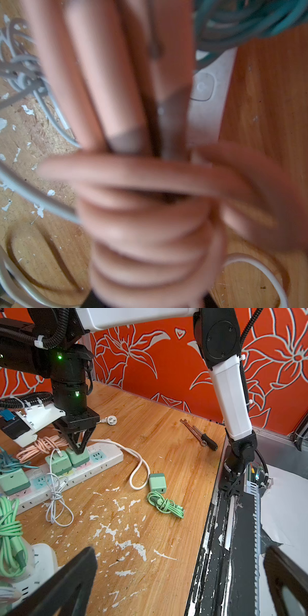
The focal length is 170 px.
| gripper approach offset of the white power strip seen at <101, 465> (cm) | 33.7 |
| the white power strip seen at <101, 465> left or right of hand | left |
